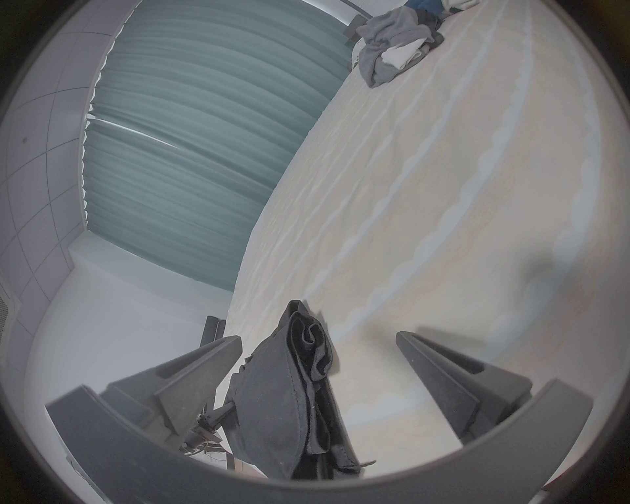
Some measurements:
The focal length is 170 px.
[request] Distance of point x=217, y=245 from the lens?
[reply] 188.1 cm
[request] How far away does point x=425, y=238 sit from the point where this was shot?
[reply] 11.3 cm
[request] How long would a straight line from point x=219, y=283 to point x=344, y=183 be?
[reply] 249.8 cm
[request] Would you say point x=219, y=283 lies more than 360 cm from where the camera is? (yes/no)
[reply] no
